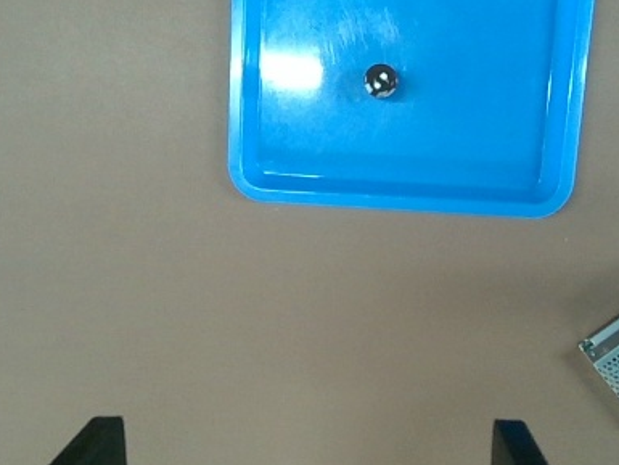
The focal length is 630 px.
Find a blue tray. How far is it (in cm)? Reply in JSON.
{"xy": [476, 12], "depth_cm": 60.0}
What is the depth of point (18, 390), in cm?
68.9
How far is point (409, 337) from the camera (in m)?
0.659
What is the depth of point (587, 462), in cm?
67.3
